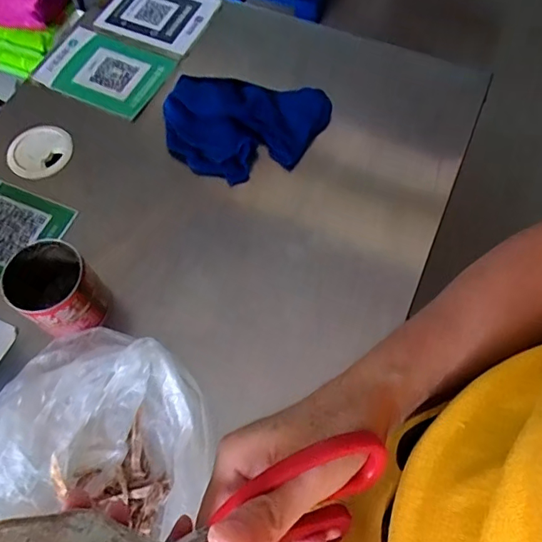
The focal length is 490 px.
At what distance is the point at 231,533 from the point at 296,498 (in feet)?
0.108

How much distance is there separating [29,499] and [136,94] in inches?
17.15

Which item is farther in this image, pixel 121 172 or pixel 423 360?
pixel 121 172

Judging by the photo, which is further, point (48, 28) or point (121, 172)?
point (48, 28)

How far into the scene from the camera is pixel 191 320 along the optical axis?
0.445m

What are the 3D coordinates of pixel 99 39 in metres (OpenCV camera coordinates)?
(-0.214, -0.288, 0.605)

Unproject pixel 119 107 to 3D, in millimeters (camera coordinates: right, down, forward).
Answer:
(-174, -187, 559)

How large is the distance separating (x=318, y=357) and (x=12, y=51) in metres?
1.637

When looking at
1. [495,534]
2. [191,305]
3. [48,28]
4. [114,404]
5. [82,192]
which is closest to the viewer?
[495,534]

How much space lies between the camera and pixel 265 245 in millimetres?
471

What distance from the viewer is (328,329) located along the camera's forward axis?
17.26 inches

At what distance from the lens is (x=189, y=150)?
517 mm

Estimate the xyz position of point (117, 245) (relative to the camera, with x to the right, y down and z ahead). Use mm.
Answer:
(-152, -25, 485)

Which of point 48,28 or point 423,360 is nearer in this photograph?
point 423,360

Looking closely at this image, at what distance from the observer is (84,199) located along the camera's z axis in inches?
19.92

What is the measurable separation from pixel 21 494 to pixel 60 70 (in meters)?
0.475

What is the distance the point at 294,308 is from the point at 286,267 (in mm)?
43

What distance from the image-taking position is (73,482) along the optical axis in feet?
1.208

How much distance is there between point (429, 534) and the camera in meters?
0.224

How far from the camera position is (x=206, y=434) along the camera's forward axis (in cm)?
37.4

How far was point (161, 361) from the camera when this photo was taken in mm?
383

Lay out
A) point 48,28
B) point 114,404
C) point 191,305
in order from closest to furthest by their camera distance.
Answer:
point 114,404
point 191,305
point 48,28

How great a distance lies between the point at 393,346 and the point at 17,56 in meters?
1.743
